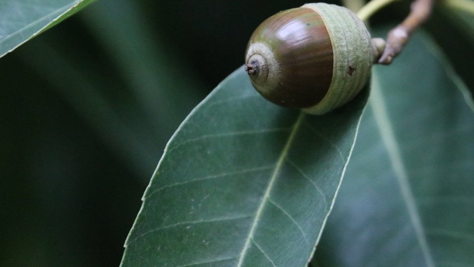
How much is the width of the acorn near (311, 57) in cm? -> 1.7 cm
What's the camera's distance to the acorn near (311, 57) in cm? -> 10.2 cm
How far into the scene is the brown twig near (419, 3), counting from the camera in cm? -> 12.0 cm
